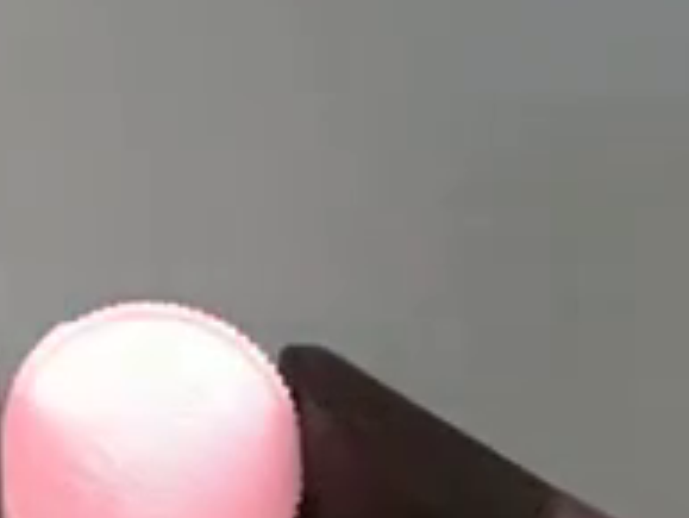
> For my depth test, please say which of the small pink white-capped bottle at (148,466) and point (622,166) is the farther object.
point (622,166)
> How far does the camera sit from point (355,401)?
~0.098 m
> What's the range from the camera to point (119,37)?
~0.201 m
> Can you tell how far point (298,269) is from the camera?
~0.194 m
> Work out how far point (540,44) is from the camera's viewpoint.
~0.197 m
